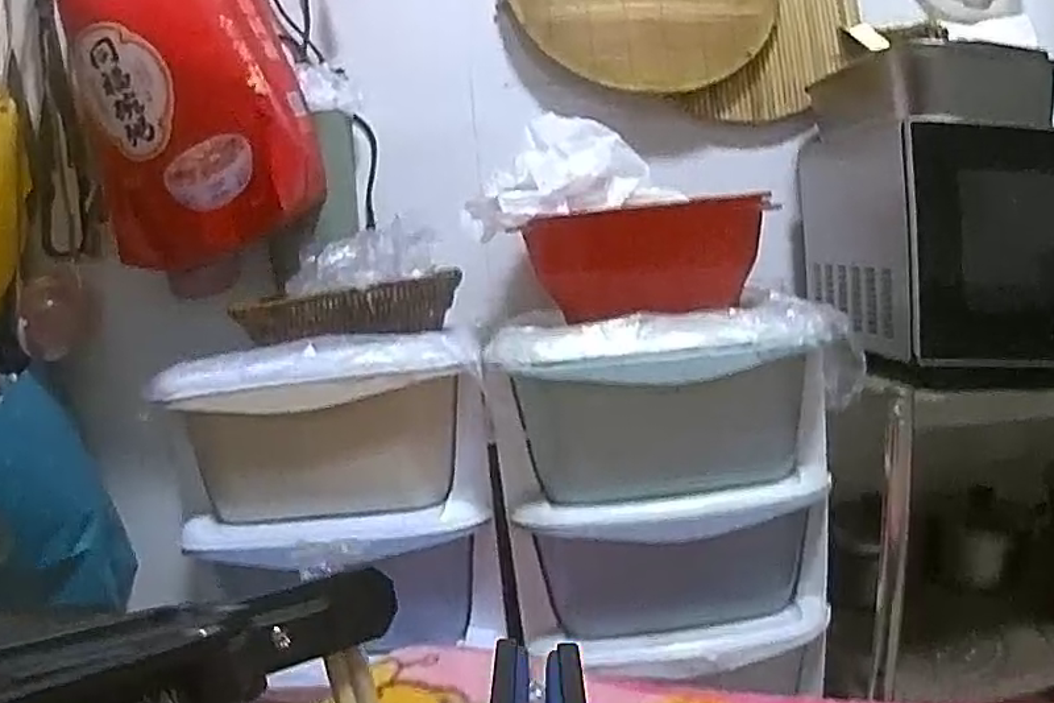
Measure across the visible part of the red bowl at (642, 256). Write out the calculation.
Actual size ≈ 24.2 cm
Opposite edges: (533, 270), (759, 249)
Size in the image = √((759 - 533)² + (270 - 249)²) = 227 px
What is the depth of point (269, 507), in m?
0.838
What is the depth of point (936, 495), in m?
1.159
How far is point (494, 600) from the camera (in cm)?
90.4
